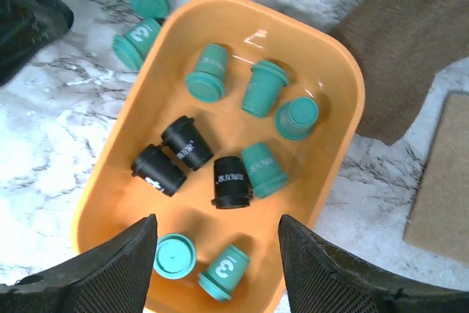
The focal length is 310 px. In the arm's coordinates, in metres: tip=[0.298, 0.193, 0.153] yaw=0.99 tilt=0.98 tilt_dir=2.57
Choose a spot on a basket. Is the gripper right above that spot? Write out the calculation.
Basket: at (343, 147)
Spot straight below the gripper: (219, 223)
Offset right in the picture ≈ 0.093 m
Offset up in the picture ≈ 0.055 m
Picture right, in the arm's axes = (cos(yaw), sin(yaw)) = (cos(0.99), sin(0.99)) = (0.549, 0.836)
Picture up, in the arm's axes = (-sin(yaw), cos(yaw)) = (-0.836, 0.549)
Move = offset right * picture right + offset up * picture up = 0.093 * (0.549, 0.836) + 0.055 * (-0.836, 0.549) = (0.005, 0.108) m
Goal = tip + move = (0.298, 0.193) + (0.005, 0.108) = (0.303, 0.301) m
Length of the move = sqrt(0.005^2 + 0.108^2) = 0.108 m
Lined up (within 0.02 m)? 0.108 >= 0.02, so no
